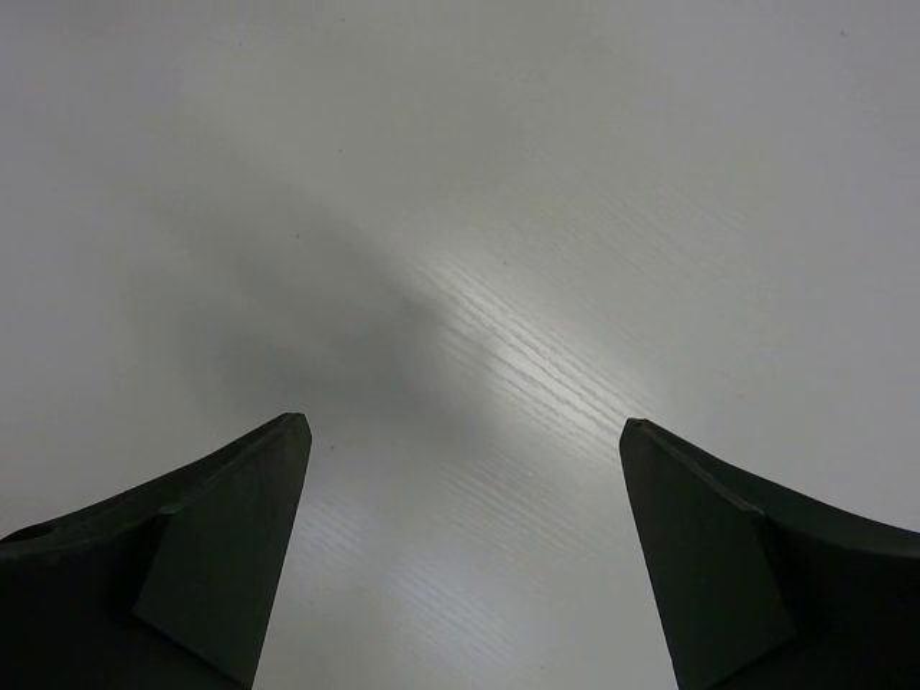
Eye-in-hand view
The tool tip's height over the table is 15.8 centimetres.
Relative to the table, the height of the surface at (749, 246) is 0.0 centimetres.
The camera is 30.5 centimetres above the table.
